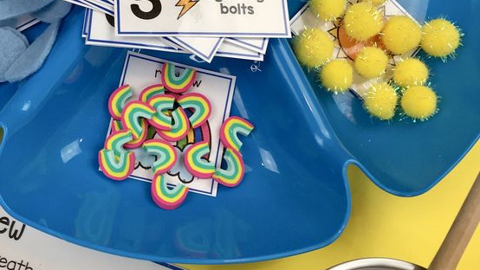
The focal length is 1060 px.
Depth to the mini rainbow eraser located at x=116, y=157, please. A rough figure will do. 537 mm
depth from camera for the point at x=353, y=73
A rough figure will do. 564 mm
Could you estimate how far the point at x=298, y=107 is from the camera? A rough figure will do. 538 mm
Does the point at x=284, y=230 lie beyond 300 mm of the camera? yes
Please report the distance between the lens and the point at x=166, y=189. A rough figure will do. 532 mm
how far away is the mini rainbow eraser located at x=116, y=157 from the point at x=353, y=73
A rough figure will do. 134 mm
